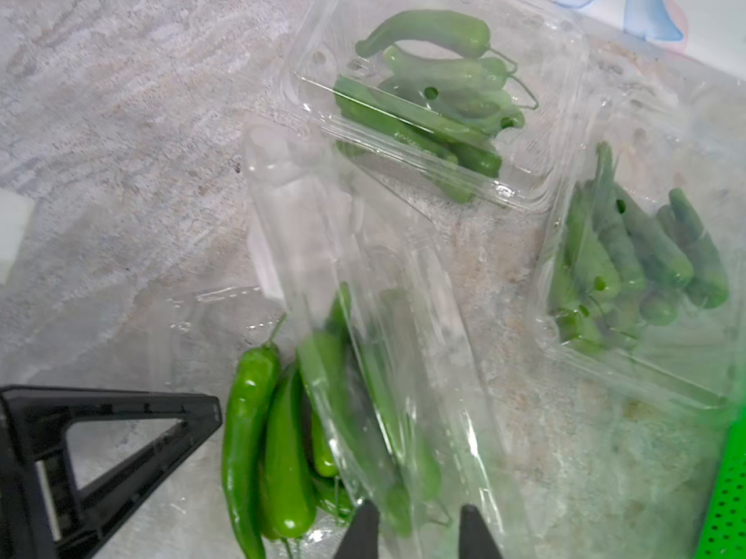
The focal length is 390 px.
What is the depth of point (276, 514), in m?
0.19
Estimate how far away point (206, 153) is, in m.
0.27
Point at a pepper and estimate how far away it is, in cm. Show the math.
Position in the image: (456, 31)
Opposite edges: (371, 33), (490, 34)
Apparent size = √((490 − 371)² + (34 − 33)²) = 119 px
Actual size ≈ 8.6 cm
Depth = focal length × actual size / apparent size = 390 × 8.6 / 119 = 28.2 cm
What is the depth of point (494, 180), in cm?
23.6
